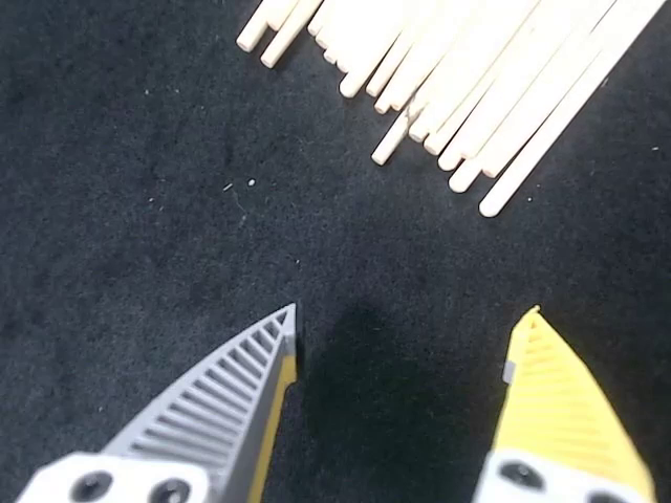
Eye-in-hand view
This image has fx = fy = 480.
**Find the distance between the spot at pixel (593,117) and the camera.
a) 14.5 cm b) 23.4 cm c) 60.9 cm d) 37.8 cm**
a

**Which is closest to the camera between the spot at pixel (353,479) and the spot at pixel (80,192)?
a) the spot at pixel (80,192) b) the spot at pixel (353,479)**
b

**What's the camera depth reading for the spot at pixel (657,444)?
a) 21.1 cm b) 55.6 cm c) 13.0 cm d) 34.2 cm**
c

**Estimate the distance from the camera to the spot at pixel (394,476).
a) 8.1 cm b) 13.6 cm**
b

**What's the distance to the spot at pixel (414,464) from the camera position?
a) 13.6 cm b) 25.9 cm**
a

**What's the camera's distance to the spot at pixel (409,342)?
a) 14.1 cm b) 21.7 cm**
a

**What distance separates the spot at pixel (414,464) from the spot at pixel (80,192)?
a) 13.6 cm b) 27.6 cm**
a

